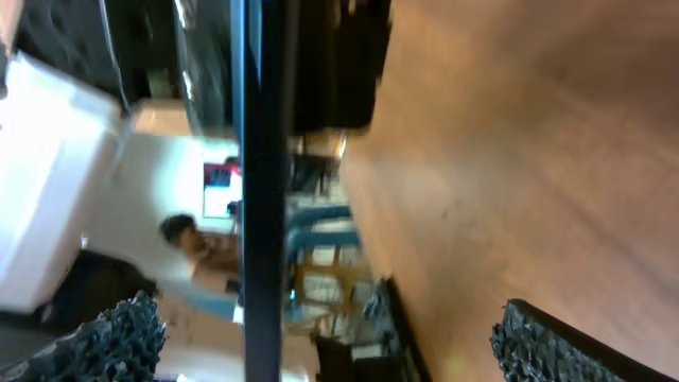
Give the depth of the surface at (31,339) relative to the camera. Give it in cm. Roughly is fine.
24 cm
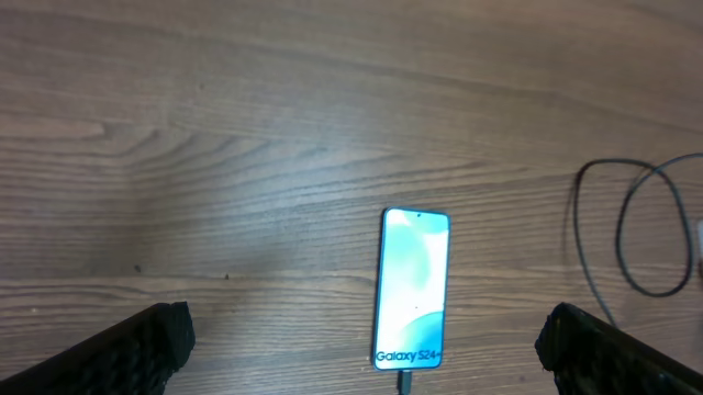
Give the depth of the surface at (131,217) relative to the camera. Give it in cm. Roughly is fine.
28 cm
